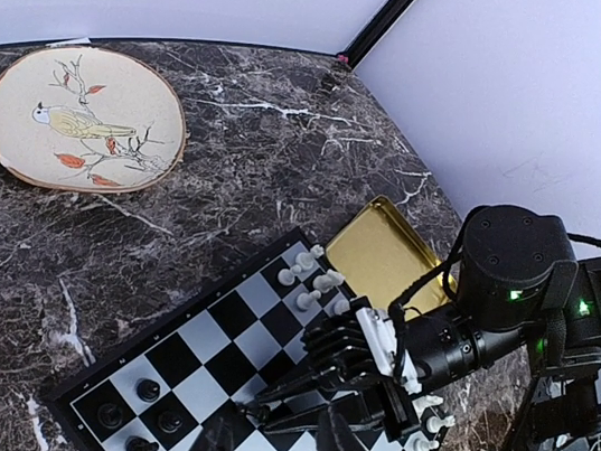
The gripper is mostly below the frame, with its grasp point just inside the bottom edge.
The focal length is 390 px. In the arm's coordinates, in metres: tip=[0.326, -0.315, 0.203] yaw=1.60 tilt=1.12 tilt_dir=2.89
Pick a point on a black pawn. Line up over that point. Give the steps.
Black pawn: at (140, 450)
Going straight down, the gripper lands at: (144, 448)
Error right in the image ~ -0.002 m
Error up in the image ~ -0.002 m
Image right, in the arm's axes = (cos(yaw), sin(yaw)) = (cos(1.60), sin(1.60)) = (-0.029, 1.000)
Image up, in the arm's axes = (-sin(yaw), cos(yaw)) = (-1.000, -0.029)
Move = error right * image right + error up * image up = -0.002 * (-0.029, 1.000) + (-0.002) * (-1.000, -0.029) = (0.002, -0.002) m
Goal = tip + move = (0.326, -0.315) + (0.002, -0.002) = (0.328, -0.317) m
Length of the move = sqrt(0.002**2 + (-0.002)**2) = 0.003 m
Lined up already (within 0.02 m)? 0.003 < 0.02, so yes
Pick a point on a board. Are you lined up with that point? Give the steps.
Board: at (229, 341)
Going straight down, the gripper lands at: (144, 448)
Error right in the image ~ 0.060 m
Error up in the image ~ 0.088 m
Image right, in the arm's axes = (cos(yaw), sin(yaw)) = (cos(1.60), sin(1.60)) = (-0.029, 1.000)
Image up, in the arm's axes = (-sin(yaw), cos(yaw)) = (-1.000, -0.029)
Move = error right * image right + error up * image up = 0.060 * (-0.029, 1.000) + 0.088 * (-1.000, -0.029) = (-0.090, 0.057) m
Goal = tip + move = (0.326, -0.315) + (-0.090, 0.057) = (0.236, -0.258) m
Length of the move = sqrt((-0.090)**2 + 0.057**2) = 0.107 m
Lined up (within 0.02 m)? 0.107 >= 0.02, so no
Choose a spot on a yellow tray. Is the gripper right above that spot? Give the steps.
Yellow tray: at (379, 252)
Going straight down, the gripper lands at: (144, 448)
Error right in the image ~ 0.256 m
Error up in the image ~ 0.235 m
Image right, in the arm's axes = (cos(yaw), sin(yaw)) = (cos(1.60), sin(1.60)) = (-0.029, 1.000)
Image up, in the arm's axes = (-sin(yaw), cos(yaw)) = (-1.000, -0.029)
Move = error right * image right + error up * image up = 0.256 * (-0.029, 1.000) + 0.235 * (-1.000, -0.029) = (-0.242, 0.249) m
Goal = tip + move = (0.326, -0.315) + (-0.242, 0.249) = (0.084, -0.066) m
Length of the move = sqrt((-0.242)**2 + 0.249**2) = 0.347 m
Lined up (within 0.02 m)? 0.347 >= 0.02, so no
